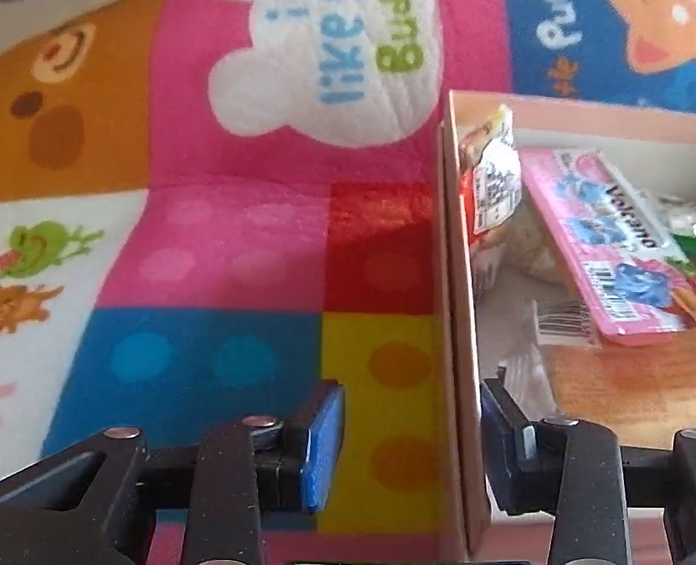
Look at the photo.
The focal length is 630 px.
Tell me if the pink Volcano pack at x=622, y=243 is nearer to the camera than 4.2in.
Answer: No
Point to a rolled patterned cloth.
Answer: No rolled patterned cloth visible
